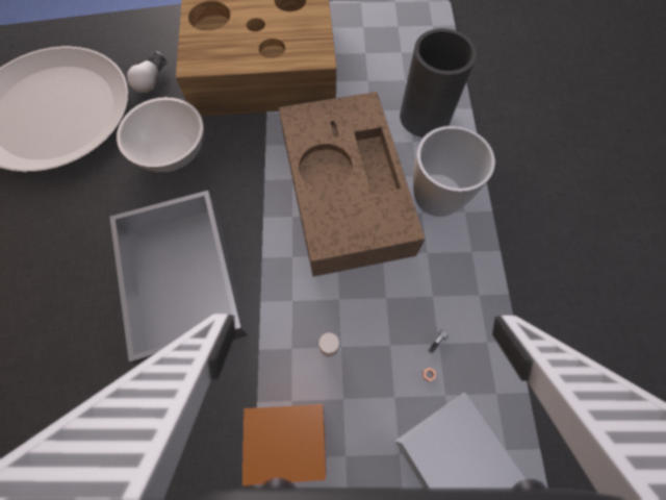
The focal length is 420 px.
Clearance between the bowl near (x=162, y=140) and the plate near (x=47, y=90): 2.4 cm
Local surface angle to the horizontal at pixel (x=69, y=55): 30°
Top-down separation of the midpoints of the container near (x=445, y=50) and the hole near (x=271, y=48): 16.6 cm
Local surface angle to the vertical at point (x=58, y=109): 90°
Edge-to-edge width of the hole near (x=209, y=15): 4.4 cm
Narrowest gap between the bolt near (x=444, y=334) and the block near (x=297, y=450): 9.9 cm
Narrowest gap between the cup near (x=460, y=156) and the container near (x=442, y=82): 3.7 cm
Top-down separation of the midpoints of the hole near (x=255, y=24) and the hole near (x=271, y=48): 3.7 cm
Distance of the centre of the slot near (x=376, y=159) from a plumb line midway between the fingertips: 20.1 cm
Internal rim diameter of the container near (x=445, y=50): 4.8 cm
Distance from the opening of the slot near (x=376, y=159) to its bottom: 1.4 cm
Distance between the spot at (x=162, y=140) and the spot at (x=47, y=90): 15.5 cm
